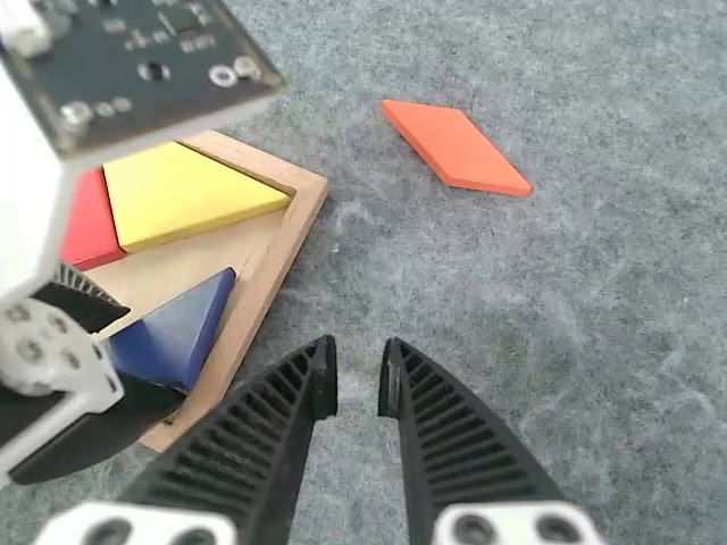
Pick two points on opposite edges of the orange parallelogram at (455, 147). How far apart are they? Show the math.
True size ≈ 2.8 cm
Edge pixels: (432, 169), (477, 127)
Size in the image = √((477 − 432)² + (169 − 127)²) = 62 px
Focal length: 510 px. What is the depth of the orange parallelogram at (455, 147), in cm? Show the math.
Distance from the camera = focal length × true size / size in the image = 510 × 2.8 / 62 = 23.0 cm
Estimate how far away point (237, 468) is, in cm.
8.8
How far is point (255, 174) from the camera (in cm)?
21.5
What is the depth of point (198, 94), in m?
0.083
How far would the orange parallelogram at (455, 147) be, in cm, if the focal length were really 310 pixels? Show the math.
Distance from the camera = focal length × true size / size in the image = 310 × 2.8 / 62 = 14.0 cm
